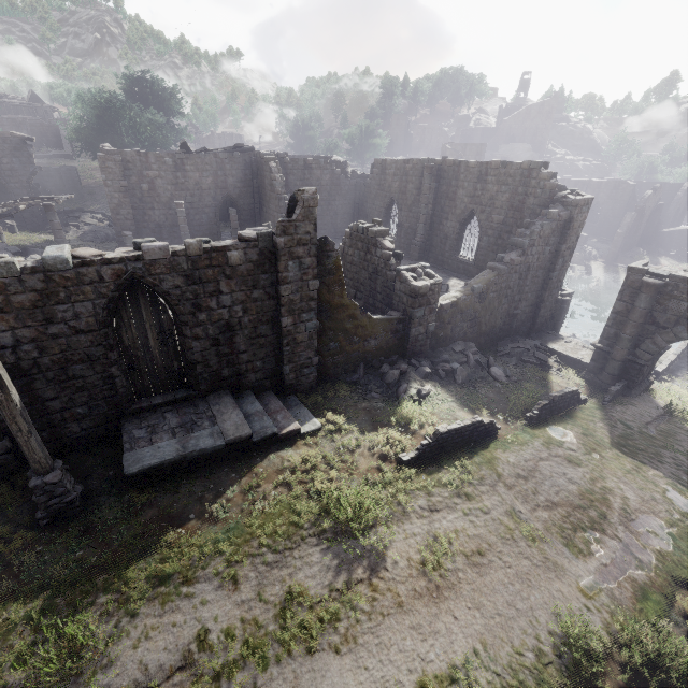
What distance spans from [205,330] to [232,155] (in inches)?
838

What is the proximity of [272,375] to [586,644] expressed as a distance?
10.1 m

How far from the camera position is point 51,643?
5613 mm

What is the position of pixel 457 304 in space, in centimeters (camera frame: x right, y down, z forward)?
(519, -180, 1574)

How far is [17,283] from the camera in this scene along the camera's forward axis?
7555mm

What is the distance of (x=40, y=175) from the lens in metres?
36.2

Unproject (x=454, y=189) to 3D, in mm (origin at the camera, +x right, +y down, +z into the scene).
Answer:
(7322, -10251, 22859)

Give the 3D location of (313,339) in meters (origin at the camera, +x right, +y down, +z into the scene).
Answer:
(-1.07, -0.17, 12.03)

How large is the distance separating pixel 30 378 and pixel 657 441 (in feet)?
64.3

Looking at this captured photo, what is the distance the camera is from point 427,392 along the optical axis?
43.4 ft

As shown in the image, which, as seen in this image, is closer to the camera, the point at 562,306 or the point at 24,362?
the point at 24,362

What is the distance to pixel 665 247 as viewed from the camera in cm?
4456

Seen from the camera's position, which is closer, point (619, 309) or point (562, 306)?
point (619, 309)

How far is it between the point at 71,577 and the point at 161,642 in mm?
2564

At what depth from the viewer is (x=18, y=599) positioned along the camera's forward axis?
6.45 meters

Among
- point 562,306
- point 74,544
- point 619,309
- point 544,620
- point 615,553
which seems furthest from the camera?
point 562,306

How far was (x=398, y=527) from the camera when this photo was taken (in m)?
8.11

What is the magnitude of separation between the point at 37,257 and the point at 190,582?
2025 cm

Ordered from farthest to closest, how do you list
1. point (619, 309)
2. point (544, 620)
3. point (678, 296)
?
point (619, 309) → point (678, 296) → point (544, 620)

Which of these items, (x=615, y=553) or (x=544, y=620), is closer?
(x=544, y=620)

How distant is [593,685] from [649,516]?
16.5 ft

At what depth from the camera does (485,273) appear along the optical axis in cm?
1680

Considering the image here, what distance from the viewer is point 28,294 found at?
7.74 metres
